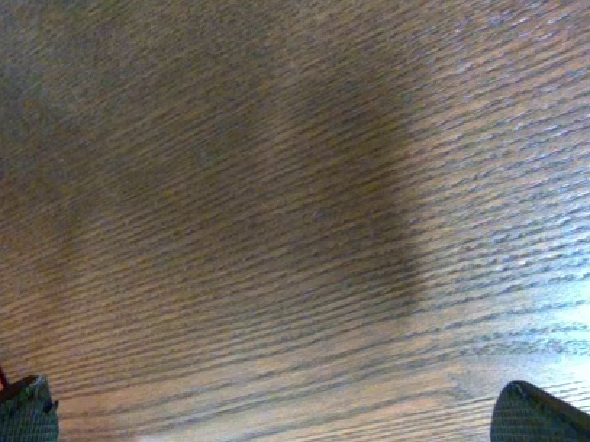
the spot at (128, 139) range from camera ... 135 millimetres
range to the table at (321, 187) ... 126 millimetres
straight-line distance the spot at (480, 435) to the spot at (373, 42) ... 109 millimetres
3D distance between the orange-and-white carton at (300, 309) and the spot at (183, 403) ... not in this picture
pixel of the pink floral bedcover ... no pink floral bedcover in view
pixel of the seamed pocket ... not in the image
